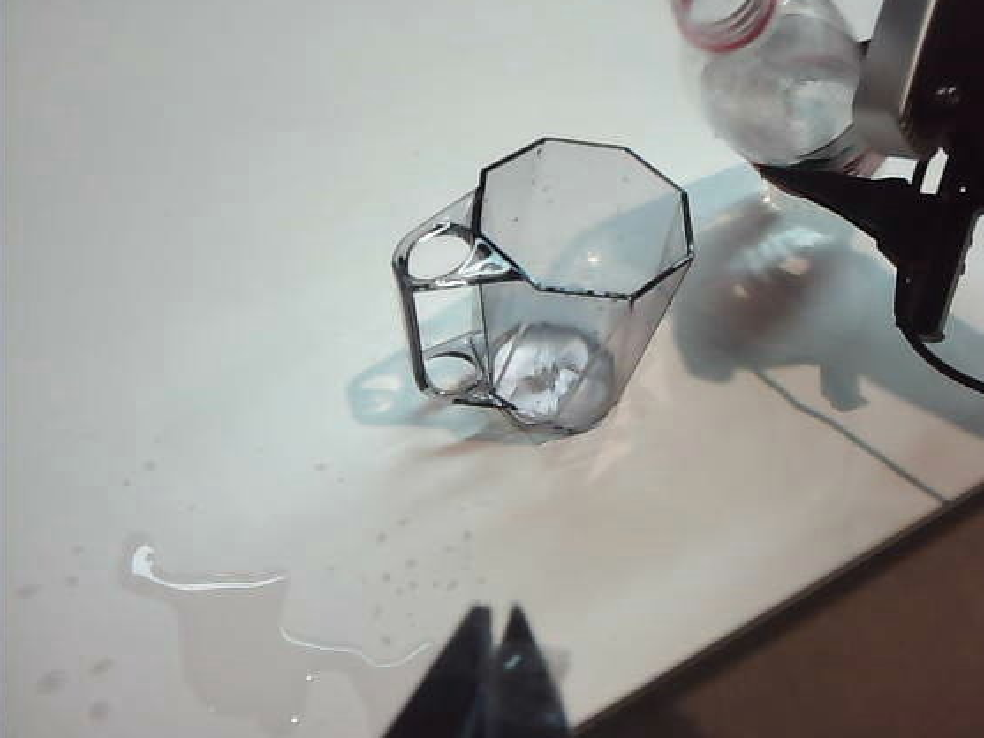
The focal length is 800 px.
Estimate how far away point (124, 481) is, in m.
0.30
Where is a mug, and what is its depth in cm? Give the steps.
Pixel: (573, 228)
Opposite edges: (464, 404), (602, 145)
Size in the image = √((602 − 464)² + (404 − 145)²) = 293 px
Physical size ≈ 11.9 cm
Depth = focal length × physical size / size in the image = 800 × 11.9 / 293 = 32.5 cm
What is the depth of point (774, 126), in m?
0.30
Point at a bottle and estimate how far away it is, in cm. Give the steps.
Pixel: (774, 60)
Opposite edges: (693, 80), (852, 38)
Size in the image = √((852 − 693)² + (80 − 38)²) = 164 px
Physical size ≈ 5.8 cm
Depth = focal length × physical size / size in the image = 800 × 5.8 / 164 = 28.3 cm
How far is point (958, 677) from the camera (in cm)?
102.7
